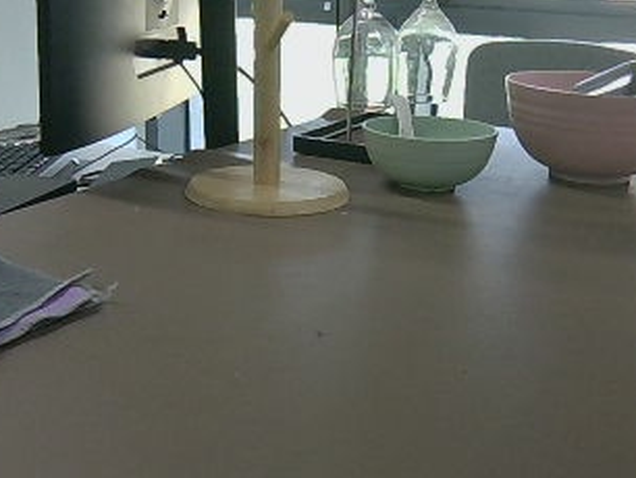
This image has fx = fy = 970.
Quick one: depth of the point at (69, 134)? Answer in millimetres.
931 mm
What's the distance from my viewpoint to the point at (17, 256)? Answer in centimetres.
71 cm
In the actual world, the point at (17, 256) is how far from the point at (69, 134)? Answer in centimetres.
25 cm
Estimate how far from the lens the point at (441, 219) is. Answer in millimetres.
841 mm
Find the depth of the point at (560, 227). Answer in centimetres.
82 cm
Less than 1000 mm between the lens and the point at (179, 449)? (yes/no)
Yes
